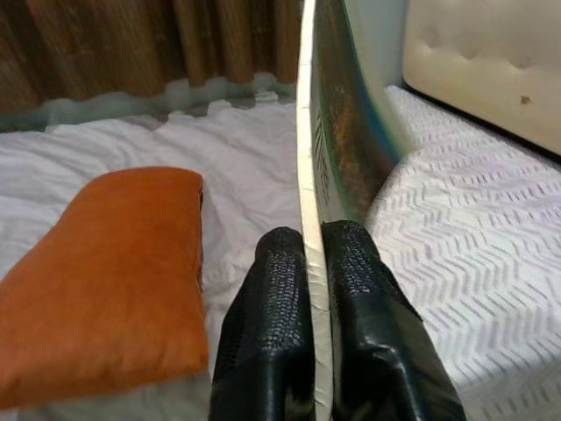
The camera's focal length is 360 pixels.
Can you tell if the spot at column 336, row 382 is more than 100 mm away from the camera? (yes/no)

no

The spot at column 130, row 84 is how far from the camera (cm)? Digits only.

93.8

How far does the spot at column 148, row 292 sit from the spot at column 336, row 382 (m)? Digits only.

0.318

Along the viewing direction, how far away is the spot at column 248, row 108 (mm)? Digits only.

1085

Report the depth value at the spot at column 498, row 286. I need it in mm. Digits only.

480

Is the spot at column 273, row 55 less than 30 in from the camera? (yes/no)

no

